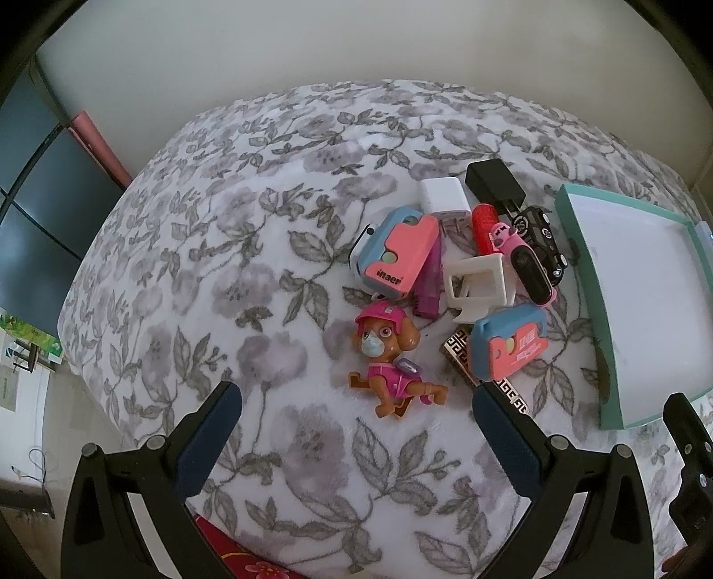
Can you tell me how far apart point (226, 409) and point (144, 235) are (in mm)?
405

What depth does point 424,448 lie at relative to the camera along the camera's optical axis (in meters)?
0.163

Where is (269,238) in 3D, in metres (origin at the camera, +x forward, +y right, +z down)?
(0.262, -0.086, -0.069)

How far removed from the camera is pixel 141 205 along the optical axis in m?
0.382

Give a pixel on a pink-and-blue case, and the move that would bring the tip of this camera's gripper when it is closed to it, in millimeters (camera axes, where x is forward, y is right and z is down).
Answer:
(397,254), offset (53, 29, -70)

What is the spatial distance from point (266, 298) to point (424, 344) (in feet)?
0.455

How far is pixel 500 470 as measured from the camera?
144mm

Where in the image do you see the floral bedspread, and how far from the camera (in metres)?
[214, 276], 0.257 metres

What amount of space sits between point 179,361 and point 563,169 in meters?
0.477

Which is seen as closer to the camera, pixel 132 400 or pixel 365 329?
pixel 365 329

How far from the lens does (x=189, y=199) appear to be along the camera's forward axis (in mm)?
335

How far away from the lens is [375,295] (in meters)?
0.208

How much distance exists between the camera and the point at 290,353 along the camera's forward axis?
0.685ft

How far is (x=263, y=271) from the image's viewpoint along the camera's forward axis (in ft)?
0.806

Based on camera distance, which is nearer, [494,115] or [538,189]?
[538,189]

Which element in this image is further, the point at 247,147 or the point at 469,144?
the point at 247,147

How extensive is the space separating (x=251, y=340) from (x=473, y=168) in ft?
0.834

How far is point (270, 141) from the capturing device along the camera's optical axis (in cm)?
35.1

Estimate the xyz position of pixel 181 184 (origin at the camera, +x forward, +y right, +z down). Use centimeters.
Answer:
(36.5, -29.6, -20.7)
